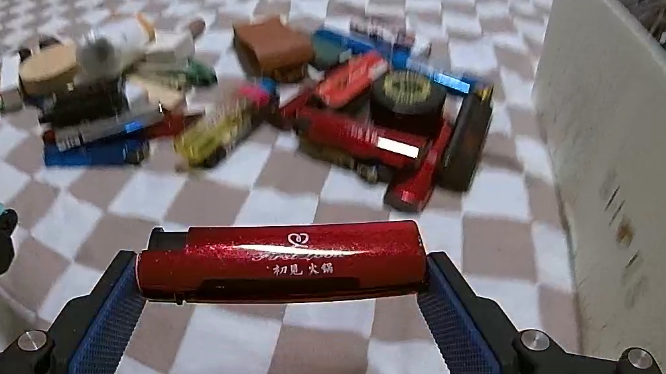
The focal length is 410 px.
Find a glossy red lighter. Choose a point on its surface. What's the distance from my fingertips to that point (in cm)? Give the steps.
Where the fingertips would meet: pixel (287, 262), depth ~ 12.9 cm
Glossy red lighter: pixel (363, 259), depth ~ 10.6 cm
Forward = object depth - fingertip depth = 10.6 - 12.9 = -2.3 cm
Right of the fingertips ~ 2.0 cm
Down from the fingertips ~ -0.7 cm
Total distance = sqrt(forward**2 + right**2 + down**2) = sqrt((-2.3)**2 + 2.0**2 + (-0.7)**2) = 3.1 cm
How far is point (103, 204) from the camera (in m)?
0.23
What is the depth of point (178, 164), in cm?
25.1
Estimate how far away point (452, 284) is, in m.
0.09
